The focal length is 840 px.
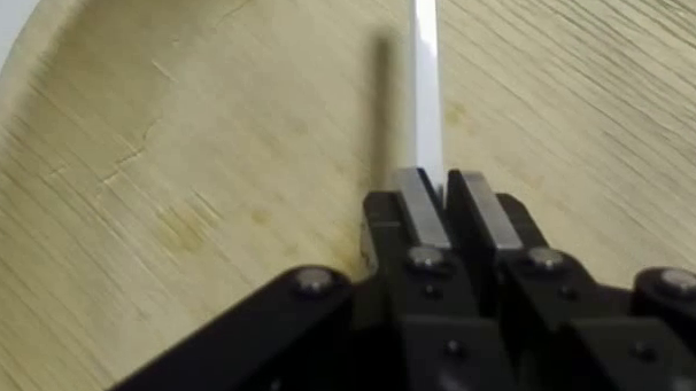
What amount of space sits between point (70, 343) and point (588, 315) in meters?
0.15

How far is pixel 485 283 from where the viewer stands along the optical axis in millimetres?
141

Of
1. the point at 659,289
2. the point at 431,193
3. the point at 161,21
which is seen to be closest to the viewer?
the point at 659,289

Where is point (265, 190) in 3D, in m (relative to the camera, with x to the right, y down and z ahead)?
(-0.022, -0.001, 0.222)

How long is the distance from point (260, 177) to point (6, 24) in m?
0.09

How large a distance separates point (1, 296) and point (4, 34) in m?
0.08

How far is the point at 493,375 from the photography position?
100 millimetres

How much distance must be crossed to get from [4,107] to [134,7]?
0.04 metres

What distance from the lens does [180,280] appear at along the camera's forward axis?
0.23 meters

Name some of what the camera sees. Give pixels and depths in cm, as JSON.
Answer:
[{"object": "white spoon", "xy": [425, 60], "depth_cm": 19.7}]

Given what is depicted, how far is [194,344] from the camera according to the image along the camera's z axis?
0.11 metres

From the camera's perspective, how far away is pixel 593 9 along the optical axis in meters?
0.21

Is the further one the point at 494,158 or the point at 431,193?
the point at 494,158

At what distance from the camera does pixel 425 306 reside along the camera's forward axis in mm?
120

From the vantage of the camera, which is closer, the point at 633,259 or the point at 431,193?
the point at 431,193

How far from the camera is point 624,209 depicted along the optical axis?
21.8cm

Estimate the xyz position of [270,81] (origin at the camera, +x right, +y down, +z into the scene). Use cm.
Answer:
(-2.0, -3.0, 21.8)

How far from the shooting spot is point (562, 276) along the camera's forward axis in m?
0.13
